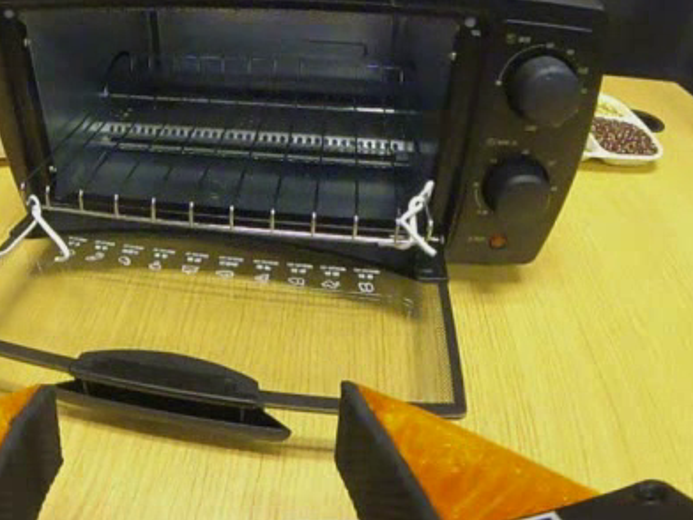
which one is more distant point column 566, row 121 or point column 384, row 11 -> Point column 566, row 121
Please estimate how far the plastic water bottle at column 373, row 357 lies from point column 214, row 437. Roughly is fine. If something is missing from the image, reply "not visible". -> not visible
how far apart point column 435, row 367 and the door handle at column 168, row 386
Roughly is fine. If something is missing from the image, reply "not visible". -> Approx. 144 mm
